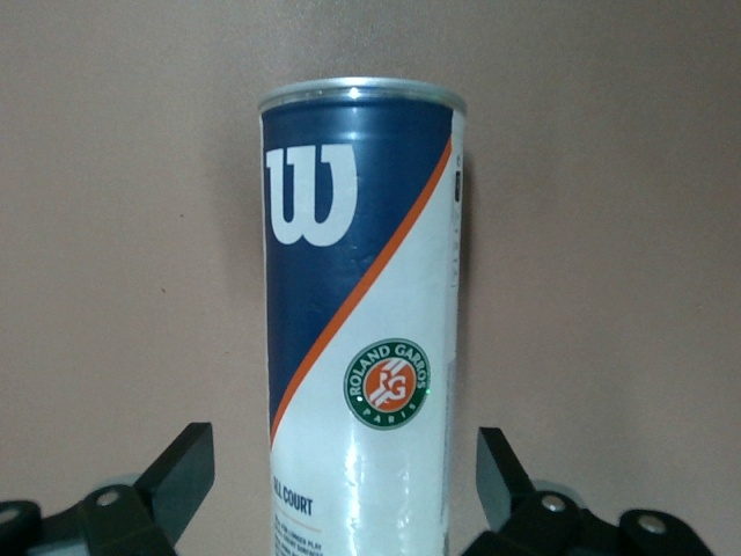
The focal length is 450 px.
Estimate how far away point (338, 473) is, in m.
0.149
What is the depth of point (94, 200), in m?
0.217
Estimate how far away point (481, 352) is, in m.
0.215
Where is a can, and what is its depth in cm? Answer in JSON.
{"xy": [364, 151], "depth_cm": 13.3}
